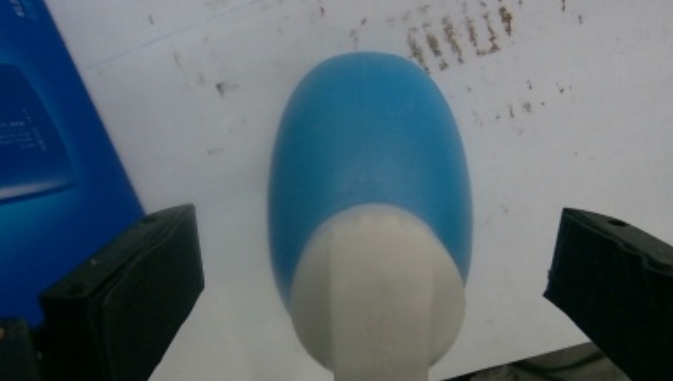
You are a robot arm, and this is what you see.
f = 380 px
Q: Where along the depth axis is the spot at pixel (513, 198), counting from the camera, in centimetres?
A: About 25.7 cm
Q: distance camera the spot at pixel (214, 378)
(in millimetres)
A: About 296 mm
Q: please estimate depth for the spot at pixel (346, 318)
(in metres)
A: About 0.065 m
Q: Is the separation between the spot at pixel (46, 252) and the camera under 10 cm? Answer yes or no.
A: No
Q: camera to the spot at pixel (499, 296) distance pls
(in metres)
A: About 0.275 m
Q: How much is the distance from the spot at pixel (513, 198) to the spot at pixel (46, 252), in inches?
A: About 10.7 in
